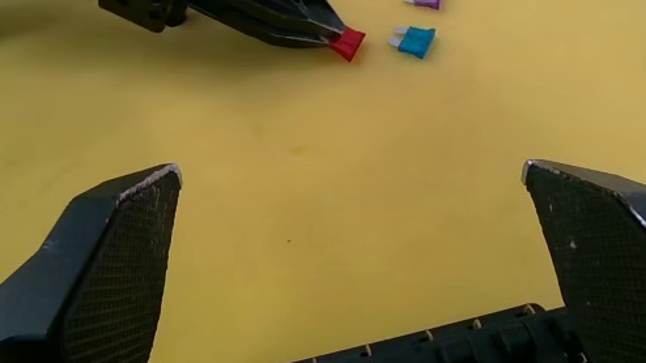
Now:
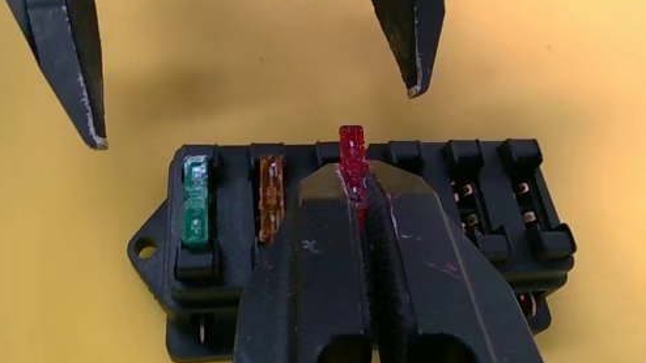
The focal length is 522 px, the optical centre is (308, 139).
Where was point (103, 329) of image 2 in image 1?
out of view
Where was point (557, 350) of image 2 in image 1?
out of view
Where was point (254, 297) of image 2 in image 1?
on the gripper
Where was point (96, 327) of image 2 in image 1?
out of view
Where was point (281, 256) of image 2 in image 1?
on the gripper
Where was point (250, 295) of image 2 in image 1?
on the gripper
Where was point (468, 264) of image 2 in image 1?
on the gripper
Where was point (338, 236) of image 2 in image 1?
on the gripper
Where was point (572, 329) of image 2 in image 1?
out of view
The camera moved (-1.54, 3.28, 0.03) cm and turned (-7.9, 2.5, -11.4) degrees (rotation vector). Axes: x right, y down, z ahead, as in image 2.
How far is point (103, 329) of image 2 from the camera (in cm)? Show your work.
In image 1: out of view, so can't triangulate
Estimated depth ≈ 12.4 cm
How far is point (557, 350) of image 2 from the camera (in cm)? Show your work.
In image 1: out of view, so can't triangulate
Estimated depth ≈ 13.6 cm
